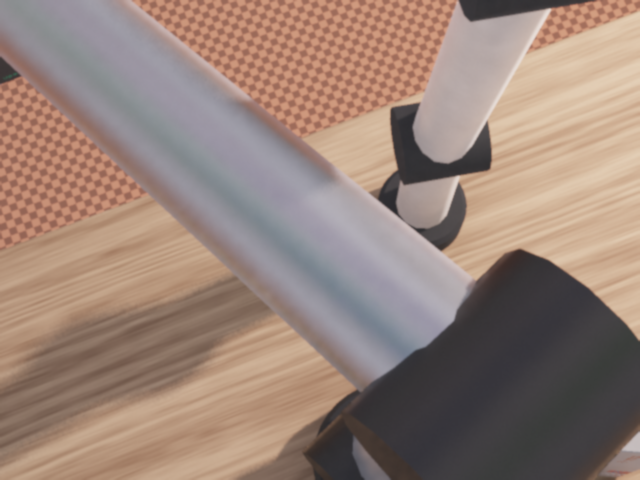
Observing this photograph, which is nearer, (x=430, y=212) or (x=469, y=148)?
(x=469, y=148)

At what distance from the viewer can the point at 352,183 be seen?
58.2 centimetres

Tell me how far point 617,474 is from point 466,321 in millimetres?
522

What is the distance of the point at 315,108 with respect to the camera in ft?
6.893

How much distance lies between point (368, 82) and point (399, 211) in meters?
1.126

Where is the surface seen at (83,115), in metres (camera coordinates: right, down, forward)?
(-0.124, -0.065, 0.643)

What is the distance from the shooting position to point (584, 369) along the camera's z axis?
0.489 metres

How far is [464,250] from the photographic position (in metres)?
1.051

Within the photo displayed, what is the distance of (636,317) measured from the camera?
103.5cm

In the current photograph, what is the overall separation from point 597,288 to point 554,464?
1.883ft

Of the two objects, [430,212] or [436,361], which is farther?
[430,212]

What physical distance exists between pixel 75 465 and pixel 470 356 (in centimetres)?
58.4

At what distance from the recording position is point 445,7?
84.76 inches

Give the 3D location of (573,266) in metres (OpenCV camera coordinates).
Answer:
(0.217, 0.023, 1.047)

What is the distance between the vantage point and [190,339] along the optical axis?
3.377 ft

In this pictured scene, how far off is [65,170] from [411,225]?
3.840 ft

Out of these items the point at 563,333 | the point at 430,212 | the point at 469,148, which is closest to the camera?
the point at 563,333

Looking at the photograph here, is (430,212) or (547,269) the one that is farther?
(430,212)

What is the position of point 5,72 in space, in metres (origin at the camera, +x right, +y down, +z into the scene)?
(-0.266, -0.142, 1.037)

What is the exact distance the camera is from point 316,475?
967mm

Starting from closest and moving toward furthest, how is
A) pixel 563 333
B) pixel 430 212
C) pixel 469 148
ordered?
pixel 563 333
pixel 469 148
pixel 430 212

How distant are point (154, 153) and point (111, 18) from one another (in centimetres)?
9.1

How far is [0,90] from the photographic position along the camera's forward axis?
2.110 metres
